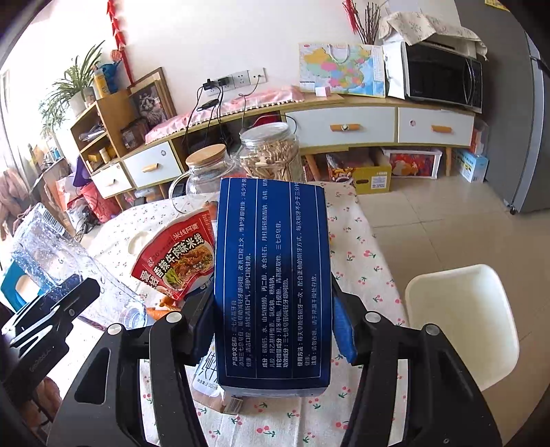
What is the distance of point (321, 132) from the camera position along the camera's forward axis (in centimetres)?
80.4

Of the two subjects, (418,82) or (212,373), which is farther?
(418,82)

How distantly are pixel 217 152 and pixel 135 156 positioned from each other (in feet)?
2.911

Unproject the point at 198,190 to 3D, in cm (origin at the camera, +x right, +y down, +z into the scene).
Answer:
(-14.7, -6.5, 38.6)

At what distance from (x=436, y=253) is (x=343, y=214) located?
50.1 centimetres

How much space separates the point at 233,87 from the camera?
0.937 m

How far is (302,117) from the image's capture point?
77.2 cm

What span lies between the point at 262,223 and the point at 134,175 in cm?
123.7

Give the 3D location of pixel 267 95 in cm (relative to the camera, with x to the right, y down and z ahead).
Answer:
(-3.4, -55.1, 78.6)

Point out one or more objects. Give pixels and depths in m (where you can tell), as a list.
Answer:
- blue toothpaste box (272,275): 0.096 m
- white chair (471,316)
- wooden lid (206,154): 0.371 m
- red noodle packet (179,261): 0.256 m

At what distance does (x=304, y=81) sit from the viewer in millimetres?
845

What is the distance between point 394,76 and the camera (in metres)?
0.626

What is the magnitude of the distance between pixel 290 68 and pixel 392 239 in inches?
35.95

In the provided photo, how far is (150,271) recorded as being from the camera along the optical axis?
0.249 m

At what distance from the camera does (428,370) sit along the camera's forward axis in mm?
43

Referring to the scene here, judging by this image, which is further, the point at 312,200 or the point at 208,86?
the point at 208,86

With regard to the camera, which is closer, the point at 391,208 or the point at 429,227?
the point at 429,227

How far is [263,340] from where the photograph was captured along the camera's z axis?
8.6 cm
